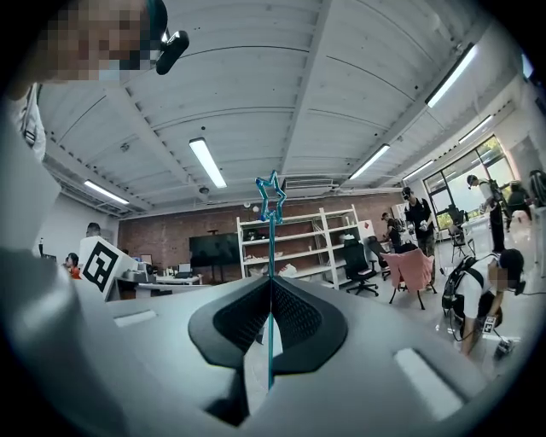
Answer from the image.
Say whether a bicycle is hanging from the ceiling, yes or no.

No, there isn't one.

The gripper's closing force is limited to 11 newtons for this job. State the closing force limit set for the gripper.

The closing force limit is 11 newtons.

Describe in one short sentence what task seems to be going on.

A gripper is holding a thin blue stick with a star shape on top.

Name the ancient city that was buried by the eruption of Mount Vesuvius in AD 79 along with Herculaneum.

Pompeii

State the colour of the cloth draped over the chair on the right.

The cloth over the chair is pink.

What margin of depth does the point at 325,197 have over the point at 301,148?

Roughly 1.66 metres.

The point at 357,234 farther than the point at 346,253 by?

Roughly 0.43 metres.

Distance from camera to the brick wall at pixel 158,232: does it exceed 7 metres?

No.

